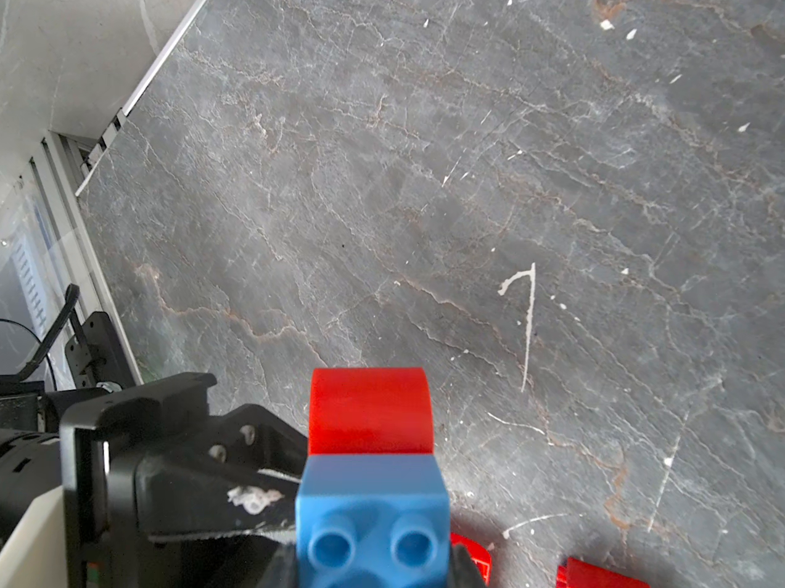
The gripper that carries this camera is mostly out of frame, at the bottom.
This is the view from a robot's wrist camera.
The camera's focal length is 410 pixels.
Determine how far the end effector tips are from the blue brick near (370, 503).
2.3 cm

